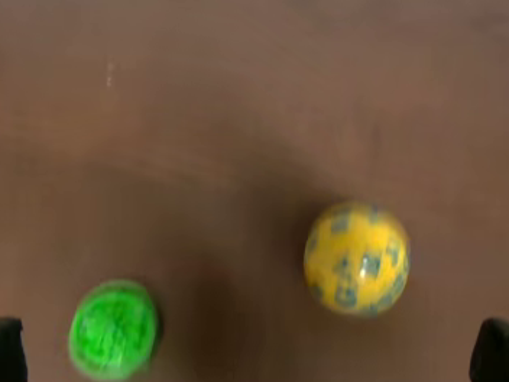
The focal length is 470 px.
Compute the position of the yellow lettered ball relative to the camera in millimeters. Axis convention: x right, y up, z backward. (66, -48, -272)
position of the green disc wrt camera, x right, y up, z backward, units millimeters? (-77, -88, -284)
